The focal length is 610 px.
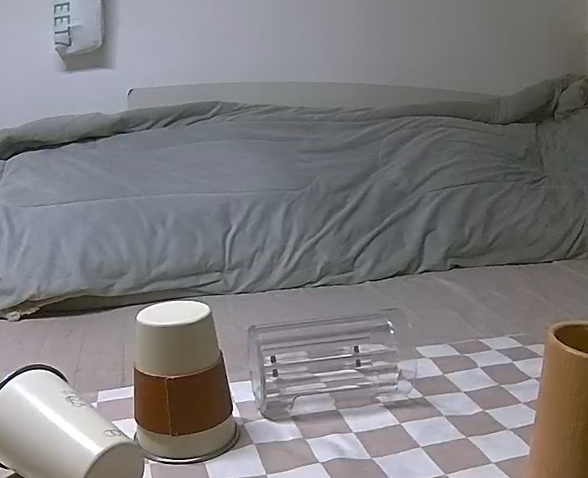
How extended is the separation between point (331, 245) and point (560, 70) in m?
1.096

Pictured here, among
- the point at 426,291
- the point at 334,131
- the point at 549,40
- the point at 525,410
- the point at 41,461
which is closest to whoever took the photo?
the point at 41,461

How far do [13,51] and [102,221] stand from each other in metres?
0.606

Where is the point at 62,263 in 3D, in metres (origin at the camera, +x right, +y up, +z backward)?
(-0.404, -0.030, -1.030)

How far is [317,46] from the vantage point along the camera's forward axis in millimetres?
1552

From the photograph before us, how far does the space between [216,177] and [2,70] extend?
634mm

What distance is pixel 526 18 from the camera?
1699mm

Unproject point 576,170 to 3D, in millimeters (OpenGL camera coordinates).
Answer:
(724, 212, -1475)

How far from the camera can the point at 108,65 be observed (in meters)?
1.414

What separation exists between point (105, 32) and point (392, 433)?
1.269 m

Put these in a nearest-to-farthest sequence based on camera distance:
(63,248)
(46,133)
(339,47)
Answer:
(63,248), (46,133), (339,47)

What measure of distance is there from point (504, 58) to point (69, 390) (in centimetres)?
165.2

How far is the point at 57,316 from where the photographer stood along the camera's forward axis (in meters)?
1.031

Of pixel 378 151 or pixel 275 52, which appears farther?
pixel 275 52

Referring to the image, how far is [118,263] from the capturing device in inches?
41.94

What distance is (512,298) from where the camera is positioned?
3.481 feet

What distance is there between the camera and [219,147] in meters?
1.306

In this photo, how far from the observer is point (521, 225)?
1310 mm

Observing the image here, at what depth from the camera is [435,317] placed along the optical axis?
0.973 meters

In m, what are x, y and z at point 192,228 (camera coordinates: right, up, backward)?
(-0.186, 0.023, -1.129)

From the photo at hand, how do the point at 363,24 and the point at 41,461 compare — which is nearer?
the point at 41,461

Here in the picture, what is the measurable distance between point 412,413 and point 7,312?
2.644 feet

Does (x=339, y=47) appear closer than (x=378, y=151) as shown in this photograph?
No
